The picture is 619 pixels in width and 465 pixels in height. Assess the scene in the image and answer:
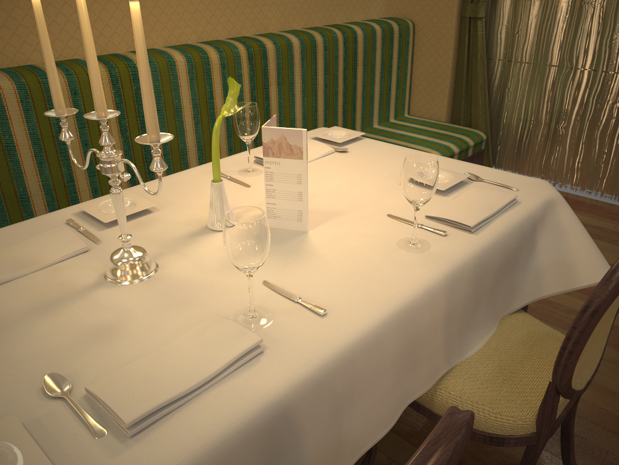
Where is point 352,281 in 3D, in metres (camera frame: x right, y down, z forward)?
(0.09, 0.11, 1.18)

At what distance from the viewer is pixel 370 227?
1.42 m

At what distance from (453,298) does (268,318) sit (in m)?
0.45

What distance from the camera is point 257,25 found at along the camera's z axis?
9.68ft

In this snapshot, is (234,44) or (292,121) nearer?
(234,44)

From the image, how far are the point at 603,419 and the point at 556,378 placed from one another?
901 millimetres

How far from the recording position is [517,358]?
4.41 feet

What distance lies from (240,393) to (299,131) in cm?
66

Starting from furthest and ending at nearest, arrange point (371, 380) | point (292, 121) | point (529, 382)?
1. point (292, 121)
2. point (529, 382)
3. point (371, 380)

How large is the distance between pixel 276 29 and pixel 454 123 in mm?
1507

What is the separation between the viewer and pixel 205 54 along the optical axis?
2568 millimetres

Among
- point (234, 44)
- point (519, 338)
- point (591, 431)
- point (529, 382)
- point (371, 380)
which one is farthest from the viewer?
point (234, 44)

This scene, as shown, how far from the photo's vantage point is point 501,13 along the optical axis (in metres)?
3.50

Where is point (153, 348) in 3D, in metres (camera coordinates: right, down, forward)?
(-0.29, 0.21, 0.99)

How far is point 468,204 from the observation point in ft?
4.93

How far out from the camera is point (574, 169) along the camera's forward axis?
138 inches

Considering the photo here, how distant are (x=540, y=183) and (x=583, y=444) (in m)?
0.84

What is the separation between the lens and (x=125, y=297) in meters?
1.14

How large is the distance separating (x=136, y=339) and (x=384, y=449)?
1019mm

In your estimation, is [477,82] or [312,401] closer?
[312,401]

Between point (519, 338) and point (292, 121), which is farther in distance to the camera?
point (292, 121)

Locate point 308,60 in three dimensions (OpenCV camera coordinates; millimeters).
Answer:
(-5, -980, 3066)

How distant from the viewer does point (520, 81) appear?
3565 mm
